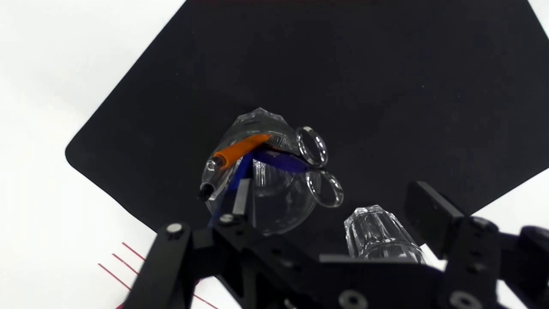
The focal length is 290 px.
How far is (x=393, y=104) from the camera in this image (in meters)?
0.29

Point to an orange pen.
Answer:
[240,150]

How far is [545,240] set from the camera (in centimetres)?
10.7

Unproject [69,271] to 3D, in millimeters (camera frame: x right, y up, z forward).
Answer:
(-265, -154, 388)

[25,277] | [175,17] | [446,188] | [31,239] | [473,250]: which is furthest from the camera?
[25,277]

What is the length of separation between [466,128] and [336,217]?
6.49 inches

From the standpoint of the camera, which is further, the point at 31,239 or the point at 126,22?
the point at 31,239

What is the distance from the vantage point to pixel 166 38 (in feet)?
0.89

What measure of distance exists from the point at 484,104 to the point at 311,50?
180mm

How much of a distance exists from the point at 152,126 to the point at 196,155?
5.3cm

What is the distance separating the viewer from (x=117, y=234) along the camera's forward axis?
1.190ft

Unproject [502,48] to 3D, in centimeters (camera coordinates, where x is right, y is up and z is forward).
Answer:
(21.2, 9.7, 26.9)

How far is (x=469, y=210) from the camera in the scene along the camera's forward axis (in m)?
0.34

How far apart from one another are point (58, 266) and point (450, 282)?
462mm

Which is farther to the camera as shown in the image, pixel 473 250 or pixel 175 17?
pixel 175 17

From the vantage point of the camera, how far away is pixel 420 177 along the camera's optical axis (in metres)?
0.32

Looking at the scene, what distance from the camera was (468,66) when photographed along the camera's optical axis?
0.28 meters

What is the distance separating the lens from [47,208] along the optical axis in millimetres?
349
